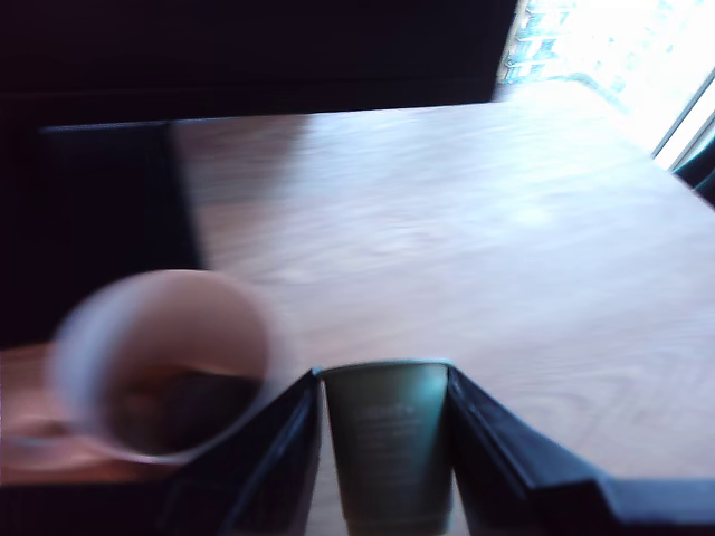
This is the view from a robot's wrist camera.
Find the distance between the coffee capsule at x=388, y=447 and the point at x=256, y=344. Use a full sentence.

Between the coffee capsule at x=388, y=447 and the point at x=256, y=344, the distance is 13.6 cm.

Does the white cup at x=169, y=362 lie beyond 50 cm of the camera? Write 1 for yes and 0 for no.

0

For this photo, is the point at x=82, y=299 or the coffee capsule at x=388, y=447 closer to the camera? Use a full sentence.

Depth-wise, of the point at x=82, y=299 and the coffee capsule at x=388, y=447, the nearer is the coffee capsule at x=388, y=447.

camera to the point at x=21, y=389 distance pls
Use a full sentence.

Judging by eye, the point at x=21, y=389 is 25.3 cm from the camera.

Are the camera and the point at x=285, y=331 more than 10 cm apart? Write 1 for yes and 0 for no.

1

